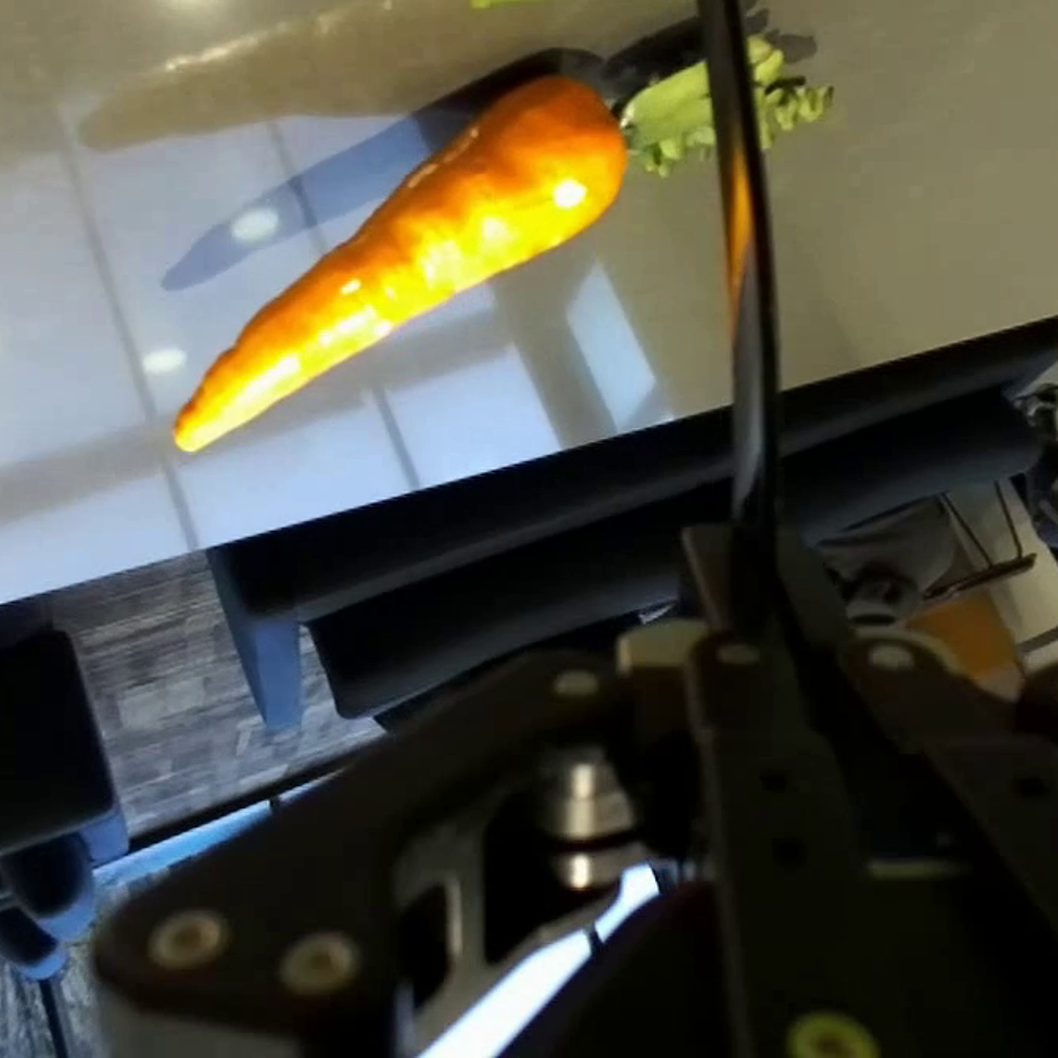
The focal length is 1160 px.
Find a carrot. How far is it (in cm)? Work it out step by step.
Position in the image: (520, 183)
Endpoints: (215, 360), (615, 120)
Size in pixels = sqrt((615 - 215)**2 + (360 - 120)**2) = 466 px
True size ~ 11.9 cm
Distance = focal length * true size / size in pixels = 1160 * 11.9 / 466 = 29.6 cm
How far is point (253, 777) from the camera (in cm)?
620.8
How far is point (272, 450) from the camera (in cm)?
45.6
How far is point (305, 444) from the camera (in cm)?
46.2
